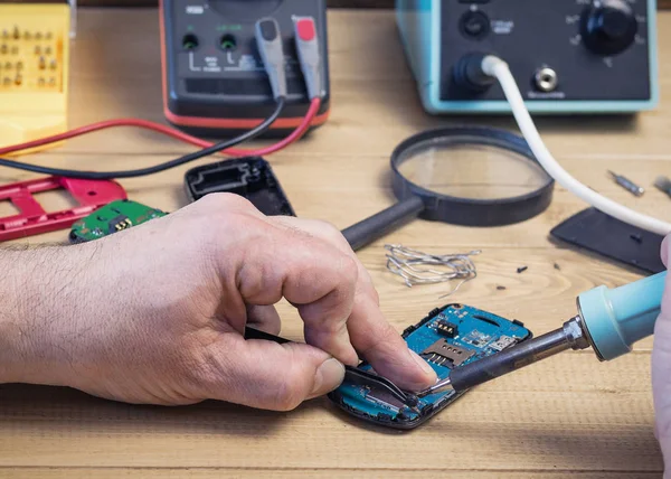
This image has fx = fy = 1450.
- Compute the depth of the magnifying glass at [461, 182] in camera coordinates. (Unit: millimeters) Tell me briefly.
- It's 839 millimetres away.
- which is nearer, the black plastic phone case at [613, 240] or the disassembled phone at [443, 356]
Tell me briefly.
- The disassembled phone is nearer.
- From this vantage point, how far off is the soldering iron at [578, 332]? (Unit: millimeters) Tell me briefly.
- The camera is 628 millimetres from the soldering iron at [578, 332].
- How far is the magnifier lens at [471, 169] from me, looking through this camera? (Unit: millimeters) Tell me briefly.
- 849 millimetres.
